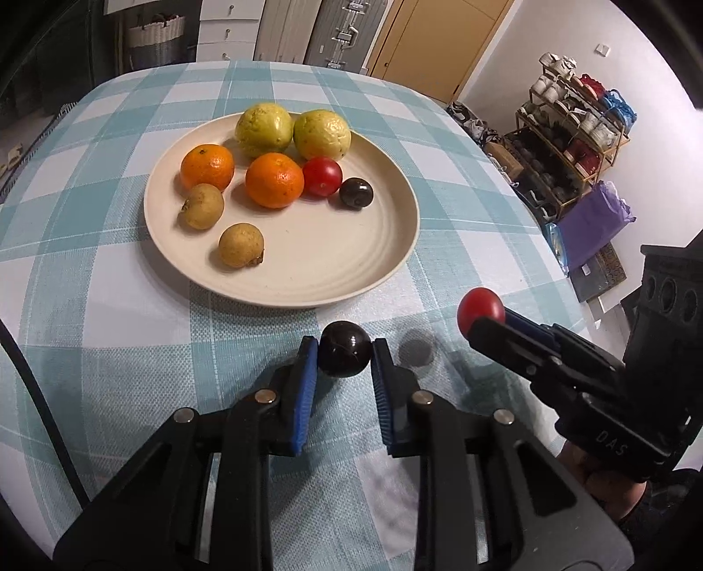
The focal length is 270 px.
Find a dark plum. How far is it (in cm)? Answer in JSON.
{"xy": [356, 192], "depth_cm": 19.2}
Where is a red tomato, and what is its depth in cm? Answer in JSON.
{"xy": [322, 175], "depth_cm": 18.4}
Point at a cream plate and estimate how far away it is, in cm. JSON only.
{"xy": [343, 263], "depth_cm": 17.8}
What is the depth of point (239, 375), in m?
0.13
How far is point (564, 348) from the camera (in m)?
0.13
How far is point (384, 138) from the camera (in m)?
0.30
